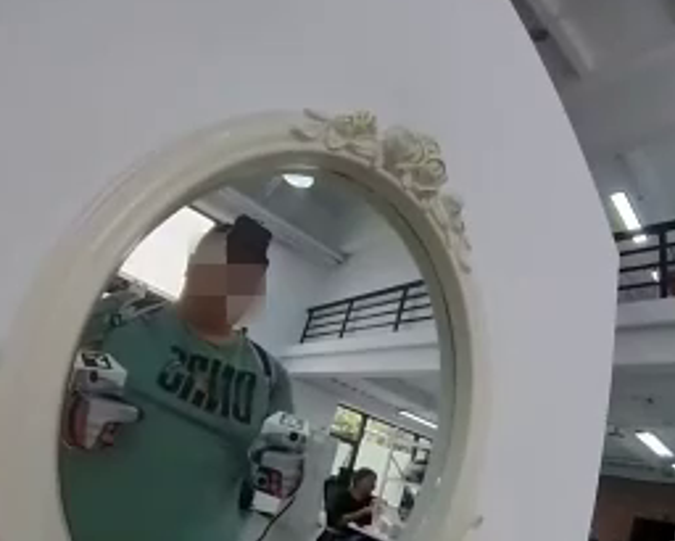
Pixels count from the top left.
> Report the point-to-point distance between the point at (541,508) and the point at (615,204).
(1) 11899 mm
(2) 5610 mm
(2) 5610 mm
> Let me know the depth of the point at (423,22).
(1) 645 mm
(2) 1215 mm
(1) 645 mm
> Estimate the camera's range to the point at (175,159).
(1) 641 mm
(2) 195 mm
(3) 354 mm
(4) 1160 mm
(3) 354 mm
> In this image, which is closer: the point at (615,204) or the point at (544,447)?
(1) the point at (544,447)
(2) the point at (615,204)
(1) the point at (544,447)
